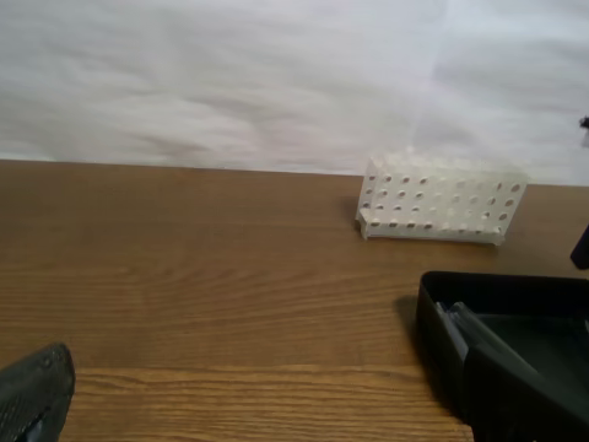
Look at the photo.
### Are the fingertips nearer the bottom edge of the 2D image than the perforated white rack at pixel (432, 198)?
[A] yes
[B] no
[A] yes

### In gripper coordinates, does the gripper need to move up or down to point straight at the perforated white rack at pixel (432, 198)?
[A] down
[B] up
[A] down

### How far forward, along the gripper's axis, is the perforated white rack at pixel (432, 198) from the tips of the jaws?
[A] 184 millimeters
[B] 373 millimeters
[B] 373 millimeters

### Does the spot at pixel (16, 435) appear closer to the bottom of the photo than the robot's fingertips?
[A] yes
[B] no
[A] yes

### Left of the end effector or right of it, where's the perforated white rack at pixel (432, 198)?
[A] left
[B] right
[B] right

